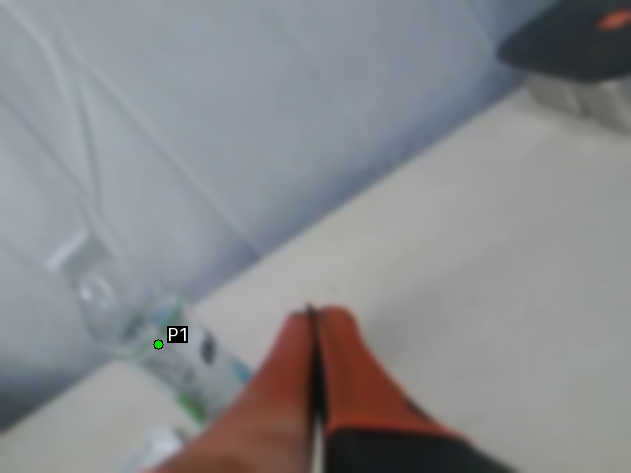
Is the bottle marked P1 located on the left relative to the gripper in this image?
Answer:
Yep.
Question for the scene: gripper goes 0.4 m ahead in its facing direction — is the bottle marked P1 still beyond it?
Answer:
Nope.
